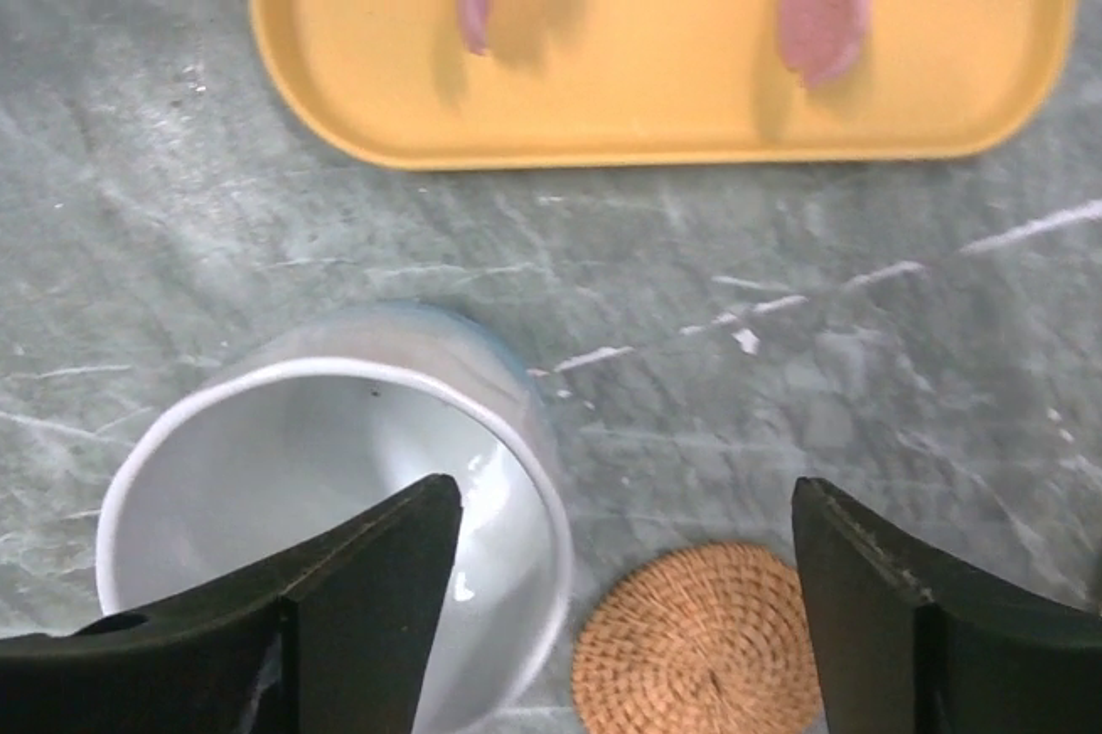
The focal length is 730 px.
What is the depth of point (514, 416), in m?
0.147
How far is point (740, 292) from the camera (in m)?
0.230
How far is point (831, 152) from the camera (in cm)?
21.5
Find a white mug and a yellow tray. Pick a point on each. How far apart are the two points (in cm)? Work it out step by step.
White mug: at (334, 441), depth ≈ 22.1 cm
Yellow tray: at (612, 83), depth ≈ 20.3 cm
Gap in the image plane ≈ 13.2 cm
Depth gap = 22.1 - 20.3 = 1.8 cm
Total distance = √(gap in the image plane² + depth gap²) = √(13.2² + 1.8²) = 13.3 cm
